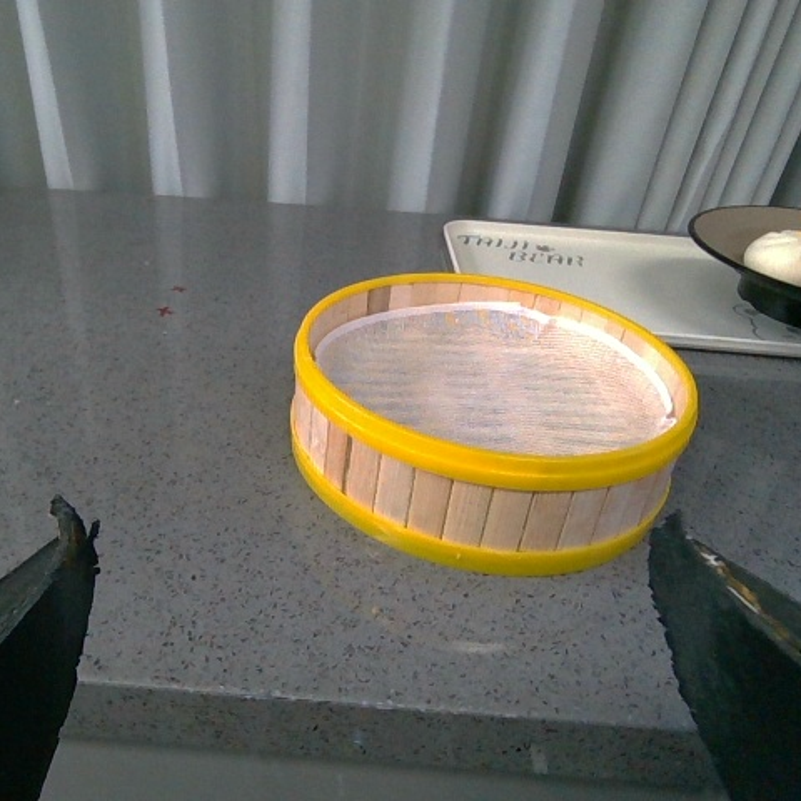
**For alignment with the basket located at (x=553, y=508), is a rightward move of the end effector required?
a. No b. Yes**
b. Yes

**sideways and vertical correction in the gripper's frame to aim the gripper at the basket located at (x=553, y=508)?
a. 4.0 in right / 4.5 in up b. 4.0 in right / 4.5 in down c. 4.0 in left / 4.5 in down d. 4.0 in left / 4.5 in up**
b. 4.0 in right / 4.5 in down

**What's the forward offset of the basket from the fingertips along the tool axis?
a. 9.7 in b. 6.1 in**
b. 6.1 in

